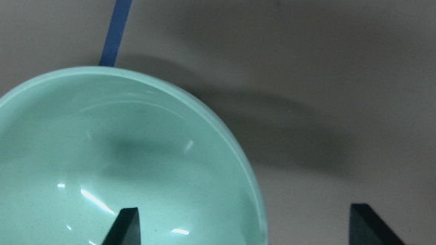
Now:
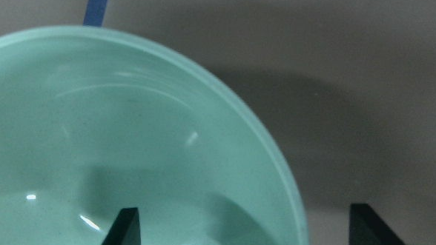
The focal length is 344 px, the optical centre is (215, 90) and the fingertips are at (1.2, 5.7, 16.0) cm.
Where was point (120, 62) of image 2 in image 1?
[132, 88]
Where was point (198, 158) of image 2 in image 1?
[193, 158]
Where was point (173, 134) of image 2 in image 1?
[174, 139]
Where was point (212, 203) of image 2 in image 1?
[203, 195]
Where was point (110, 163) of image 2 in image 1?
[124, 158]
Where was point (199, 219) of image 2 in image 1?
[192, 207]
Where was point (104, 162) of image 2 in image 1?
[118, 156]
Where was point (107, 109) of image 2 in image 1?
[121, 117]
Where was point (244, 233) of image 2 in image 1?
[225, 221]
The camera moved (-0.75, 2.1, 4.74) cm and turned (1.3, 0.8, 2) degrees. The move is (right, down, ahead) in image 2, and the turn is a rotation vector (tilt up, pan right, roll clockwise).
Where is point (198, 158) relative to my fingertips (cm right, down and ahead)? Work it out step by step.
In image 1: (193, 158)
Lens distortion: small
Without the rotation = (193, 158) rotated by (-1.3, -0.8, -2) degrees = (191, 167)
Shift in y = 167 - 158 = 9 px, too small to triangulate
Estimated depth ≈ 16.8 cm
Right of the camera = (x - centre x) · depth / focal length = (198 - 215) · 16.8 / 344 = -0.8 cm
Down from the camera = (y - centre y) · depth / focal length = (158 - 90) · 16.8 / 344 = 3.3 cm
From the fingertips = (right, down, depth) - fingertips = (-0.8, 3.3, 16.8) - (1.2, 5.7, 16.0) = (-2.0, -2.4, 0.8) cm
Between the fingers? no
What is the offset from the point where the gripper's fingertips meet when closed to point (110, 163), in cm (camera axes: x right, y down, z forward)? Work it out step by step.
In image 1: (124, 158)
Lens distortion: small
Without the rotation = (124, 158) rotated by (-1.3, -0.8, -2) degrees = (121, 170)
Shift in x = 121 - 110 = 11 px
Pixels from centre = 121 - 215 = -94 px
Depth = (focal length · move right - pixels from centre · move ahead) / shift = (344 · (-0.75) - (-94) · 4.74) / 11 = (-258 - (-445.56)) / 11 = 187.56 / 11 = 17.1 cm
Right of the camera = (x - centre x) · depth / focal length = (110 - 215) · 17.1 / 344 = -5.2 cm
Down from the camera = (y - centre y) · depth / focal length = (163 - 90) · 17.1 / 344 = 3.6 cm
From the fingertips = (right, down, depth) - fingertips = (-5.2, 3.6, 17.1) - (1.2, 5.7, 16.0) = (-6.4, -2.1, 1.1) cm
Between the fingers? no
